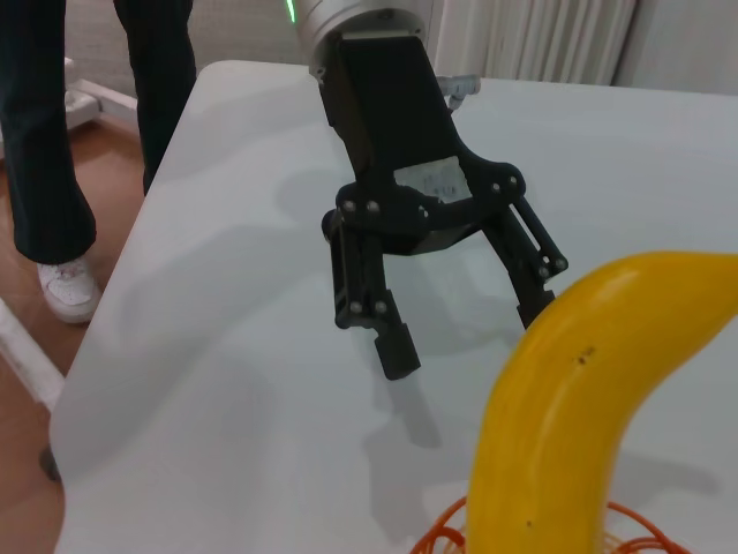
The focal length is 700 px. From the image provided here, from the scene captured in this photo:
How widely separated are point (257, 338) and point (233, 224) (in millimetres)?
102

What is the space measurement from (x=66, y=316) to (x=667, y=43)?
1326 mm

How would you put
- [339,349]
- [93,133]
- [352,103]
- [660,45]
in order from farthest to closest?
[93,133], [660,45], [339,349], [352,103]

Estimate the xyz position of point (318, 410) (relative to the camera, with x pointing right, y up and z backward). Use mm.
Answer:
(-28, -65, -344)

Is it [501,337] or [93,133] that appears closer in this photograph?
[501,337]

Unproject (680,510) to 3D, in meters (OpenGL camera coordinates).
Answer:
(0.137, -0.104, -0.317)

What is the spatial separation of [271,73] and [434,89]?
323 millimetres

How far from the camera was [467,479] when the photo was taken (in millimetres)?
323

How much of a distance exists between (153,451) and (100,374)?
0.188 ft

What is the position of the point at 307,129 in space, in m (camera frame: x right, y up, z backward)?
(-0.054, 0.115, -0.542)

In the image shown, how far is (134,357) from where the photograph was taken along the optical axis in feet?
1.190

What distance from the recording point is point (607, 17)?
5.195ft

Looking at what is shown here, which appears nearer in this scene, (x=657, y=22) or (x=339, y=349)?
(x=339, y=349)

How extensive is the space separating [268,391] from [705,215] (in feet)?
1.089

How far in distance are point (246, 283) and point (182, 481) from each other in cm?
13.1

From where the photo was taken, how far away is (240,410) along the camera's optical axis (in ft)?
1.122

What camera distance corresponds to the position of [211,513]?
0.301m

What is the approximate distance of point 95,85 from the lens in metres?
1.976

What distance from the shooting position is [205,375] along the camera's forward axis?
357mm

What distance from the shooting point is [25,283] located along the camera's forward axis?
4.898 ft

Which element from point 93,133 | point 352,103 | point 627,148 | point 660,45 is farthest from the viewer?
point 93,133

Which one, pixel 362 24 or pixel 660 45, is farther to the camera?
pixel 660 45

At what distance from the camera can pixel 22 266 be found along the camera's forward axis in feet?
5.021
